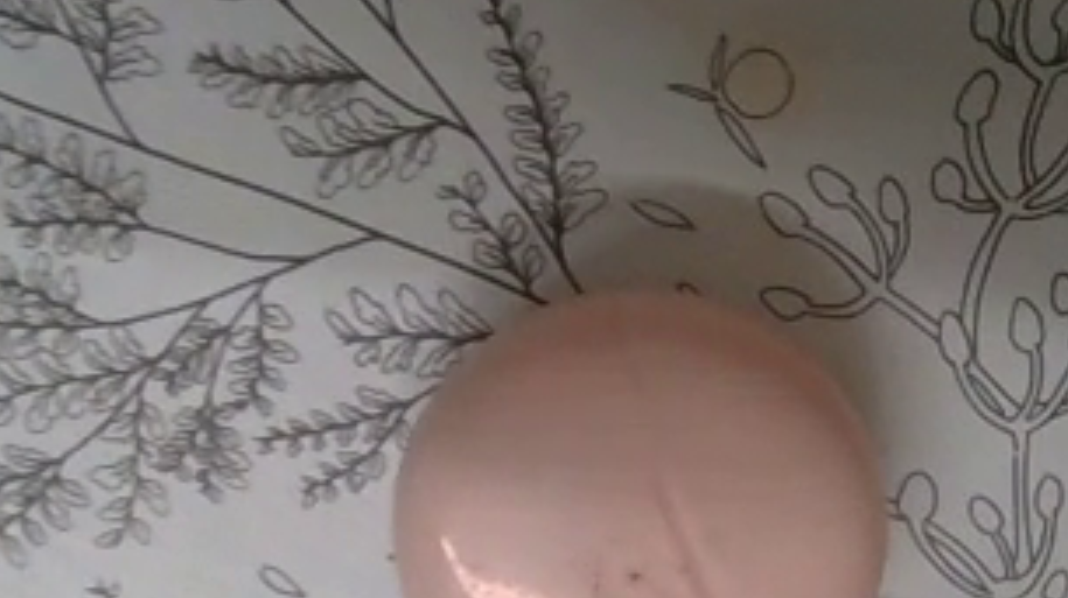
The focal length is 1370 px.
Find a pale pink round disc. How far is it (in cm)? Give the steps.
Location: (642, 522)
Edges: (401, 476), (881, 576)
Size in pixels = √((881 − 401)² + (576 − 476)²) = 490 px
Actual size ≈ 4.8 cm
Distance from the camera = focal length × actual size ÷ size in pixels = 1370 × 4.8 ÷ 490 = 13.4 cm
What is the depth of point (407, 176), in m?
0.143
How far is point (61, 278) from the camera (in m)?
0.150
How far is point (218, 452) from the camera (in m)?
0.154
